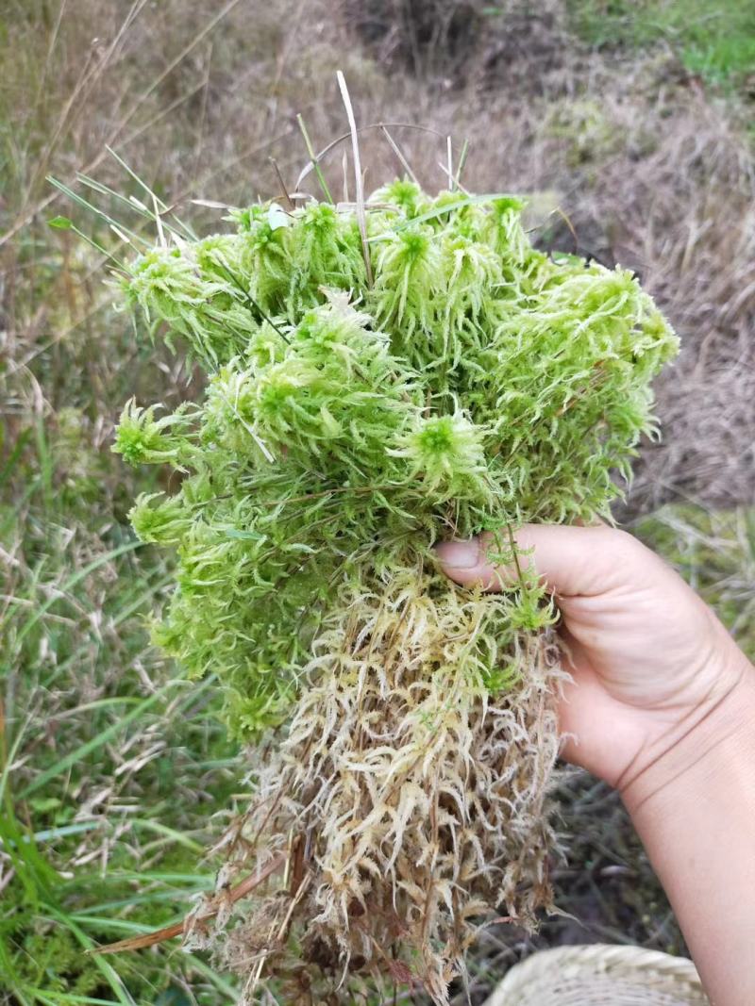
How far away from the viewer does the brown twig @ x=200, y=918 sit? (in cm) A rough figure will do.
30 centimeters.
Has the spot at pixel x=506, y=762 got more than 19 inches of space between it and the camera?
No.
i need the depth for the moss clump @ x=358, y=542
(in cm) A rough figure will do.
28 centimeters.
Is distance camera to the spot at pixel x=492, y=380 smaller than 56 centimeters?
Yes.
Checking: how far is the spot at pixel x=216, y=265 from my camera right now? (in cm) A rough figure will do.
26 centimeters.
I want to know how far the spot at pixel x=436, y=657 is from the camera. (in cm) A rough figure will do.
27 centimeters.
